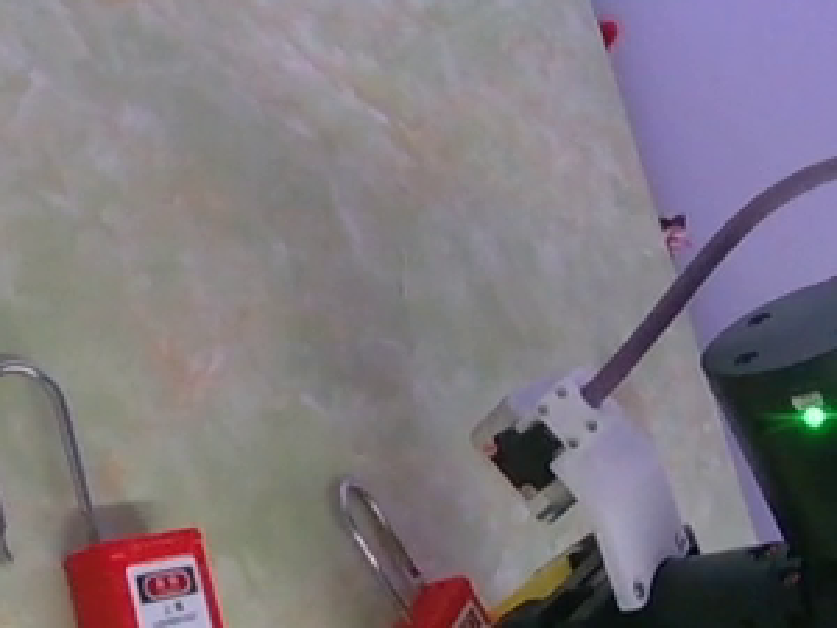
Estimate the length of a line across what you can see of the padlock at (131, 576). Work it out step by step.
True span: about 4.3 cm
Edges: (72, 613), (198, 536)
Span in pixels = sqrt((198 - 72)^2 + (613 - 536)^2) = 148 px
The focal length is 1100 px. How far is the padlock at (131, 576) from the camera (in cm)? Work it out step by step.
Distance = focal length * true span / span in pixels = 1100 * 4.3 / 148 = 32.0 cm
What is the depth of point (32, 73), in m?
0.370
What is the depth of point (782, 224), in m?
0.789
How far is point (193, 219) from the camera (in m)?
0.409
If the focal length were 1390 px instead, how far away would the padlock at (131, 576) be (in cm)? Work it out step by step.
Distance = focal length * true span / span in pixels = 1390 * 4.3 / 148 = 40.4 cm
